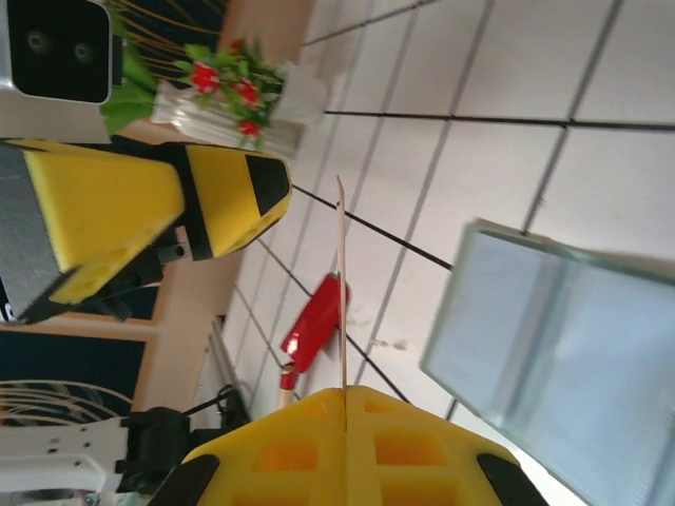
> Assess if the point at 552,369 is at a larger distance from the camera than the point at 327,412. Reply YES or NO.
YES
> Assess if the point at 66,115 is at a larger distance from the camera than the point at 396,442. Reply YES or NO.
YES
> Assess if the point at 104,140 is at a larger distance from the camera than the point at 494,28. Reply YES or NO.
NO
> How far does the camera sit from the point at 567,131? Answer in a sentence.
In camera coordinates, the point at 567,131 has a depth of 0.222 metres.
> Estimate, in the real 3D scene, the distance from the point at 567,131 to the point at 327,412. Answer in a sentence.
Going straight from the point at 567,131 to the point at 327,412 covers 0.215 metres.
